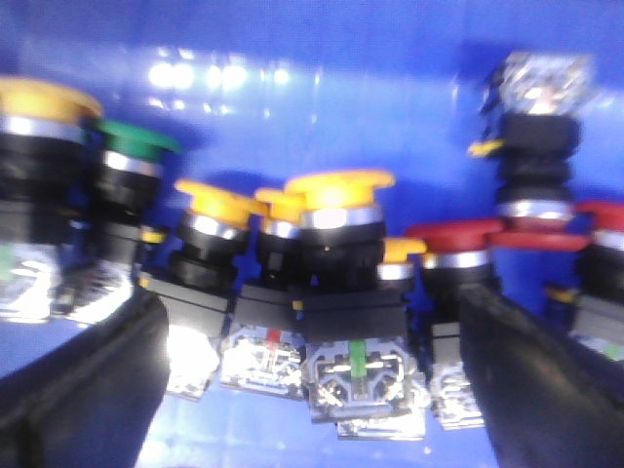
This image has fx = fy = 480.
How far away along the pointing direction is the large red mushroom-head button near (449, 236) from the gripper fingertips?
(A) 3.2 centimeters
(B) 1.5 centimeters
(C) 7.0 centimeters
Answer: C
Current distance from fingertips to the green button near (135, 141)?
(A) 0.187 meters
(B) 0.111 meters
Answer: B
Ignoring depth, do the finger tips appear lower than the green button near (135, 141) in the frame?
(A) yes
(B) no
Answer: A
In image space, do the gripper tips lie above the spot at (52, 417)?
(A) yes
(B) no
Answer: A
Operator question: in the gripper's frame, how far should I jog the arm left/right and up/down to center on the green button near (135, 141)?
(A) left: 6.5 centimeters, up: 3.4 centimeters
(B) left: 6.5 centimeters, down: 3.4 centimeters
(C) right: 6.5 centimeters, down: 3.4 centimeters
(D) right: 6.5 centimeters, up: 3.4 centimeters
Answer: A
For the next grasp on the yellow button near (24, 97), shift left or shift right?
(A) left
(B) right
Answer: A
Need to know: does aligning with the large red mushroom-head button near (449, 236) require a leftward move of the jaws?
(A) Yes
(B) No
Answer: B
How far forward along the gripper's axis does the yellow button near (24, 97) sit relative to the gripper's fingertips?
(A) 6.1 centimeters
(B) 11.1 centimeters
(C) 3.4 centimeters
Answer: A
